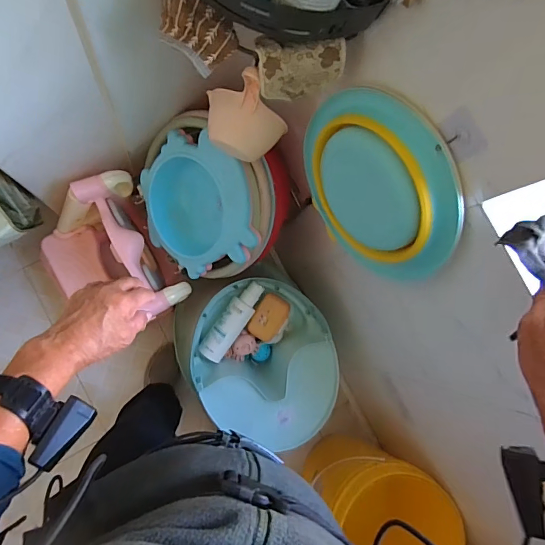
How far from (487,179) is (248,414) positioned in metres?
0.781

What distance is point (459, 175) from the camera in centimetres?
52.7

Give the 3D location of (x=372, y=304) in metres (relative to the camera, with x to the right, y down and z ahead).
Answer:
(0.224, 0.072, 0.971)

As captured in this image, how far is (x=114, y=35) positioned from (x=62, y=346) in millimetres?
465

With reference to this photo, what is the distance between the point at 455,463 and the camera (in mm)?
964

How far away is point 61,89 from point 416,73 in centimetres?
56.9

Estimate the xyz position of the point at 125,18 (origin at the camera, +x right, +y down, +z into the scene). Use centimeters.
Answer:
(-21.1, -36.6, 55.7)

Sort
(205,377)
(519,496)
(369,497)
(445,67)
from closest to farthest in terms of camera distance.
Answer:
(519,496) → (445,67) → (205,377) → (369,497)

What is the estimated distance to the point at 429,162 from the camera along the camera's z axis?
0.551 meters

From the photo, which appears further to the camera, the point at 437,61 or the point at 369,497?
the point at 369,497

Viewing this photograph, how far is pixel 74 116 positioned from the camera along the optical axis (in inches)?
30.28

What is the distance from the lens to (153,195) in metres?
0.978

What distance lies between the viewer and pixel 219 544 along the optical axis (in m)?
0.270

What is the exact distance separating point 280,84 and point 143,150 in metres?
0.558

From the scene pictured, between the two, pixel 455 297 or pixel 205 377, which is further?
pixel 205 377

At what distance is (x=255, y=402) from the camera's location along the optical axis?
105.7 cm

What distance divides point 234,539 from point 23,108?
0.729 m

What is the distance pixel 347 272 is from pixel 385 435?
26.82 inches

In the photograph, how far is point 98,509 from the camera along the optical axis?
350 millimetres

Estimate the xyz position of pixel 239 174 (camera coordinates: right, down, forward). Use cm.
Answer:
(-7.0, -20.3, 82.9)

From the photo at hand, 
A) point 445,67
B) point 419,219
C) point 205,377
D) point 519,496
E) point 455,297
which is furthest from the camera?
point 205,377

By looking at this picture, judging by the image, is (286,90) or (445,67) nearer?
(445,67)

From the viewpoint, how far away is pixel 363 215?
67.6 cm
